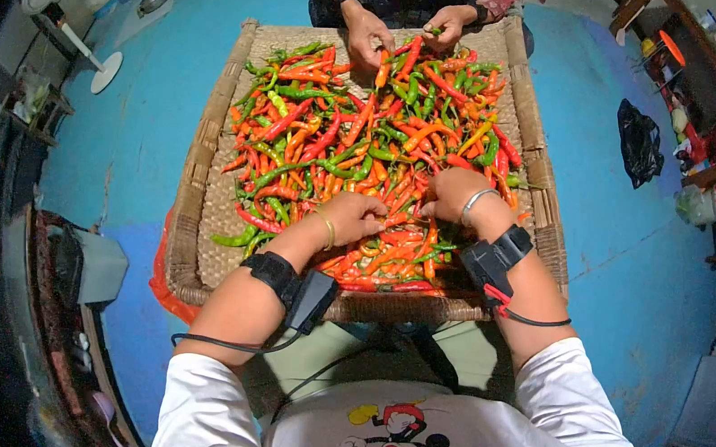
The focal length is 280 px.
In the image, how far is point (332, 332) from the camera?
1.332ft

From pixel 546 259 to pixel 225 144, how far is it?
548mm

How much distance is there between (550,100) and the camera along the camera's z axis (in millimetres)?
948

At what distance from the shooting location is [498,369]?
0.332 meters

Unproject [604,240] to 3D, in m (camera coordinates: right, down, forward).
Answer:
(1.059, 0.100, 0.842)

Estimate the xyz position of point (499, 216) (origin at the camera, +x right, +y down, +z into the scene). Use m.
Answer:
(0.154, -0.005, 0.275)

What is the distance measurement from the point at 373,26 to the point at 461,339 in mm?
523

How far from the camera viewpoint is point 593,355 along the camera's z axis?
3.115 feet

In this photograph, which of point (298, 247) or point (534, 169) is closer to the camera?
point (298, 247)

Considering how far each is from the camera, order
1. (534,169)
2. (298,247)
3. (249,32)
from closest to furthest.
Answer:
(298,247)
(534,169)
(249,32)

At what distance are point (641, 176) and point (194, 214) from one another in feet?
5.677

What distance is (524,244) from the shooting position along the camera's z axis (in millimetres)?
258

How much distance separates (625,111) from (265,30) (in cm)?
177.4

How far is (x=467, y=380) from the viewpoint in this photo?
1.098ft

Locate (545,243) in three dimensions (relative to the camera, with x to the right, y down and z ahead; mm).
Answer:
(276, 34, 342)

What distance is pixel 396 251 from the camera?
43.3 centimetres

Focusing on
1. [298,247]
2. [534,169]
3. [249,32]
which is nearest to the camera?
[298,247]

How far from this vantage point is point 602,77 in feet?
3.155

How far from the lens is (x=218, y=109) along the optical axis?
405mm

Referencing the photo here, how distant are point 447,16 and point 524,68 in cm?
18.0

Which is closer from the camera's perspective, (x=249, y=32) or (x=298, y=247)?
(x=298, y=247)

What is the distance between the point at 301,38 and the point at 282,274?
1.735ft
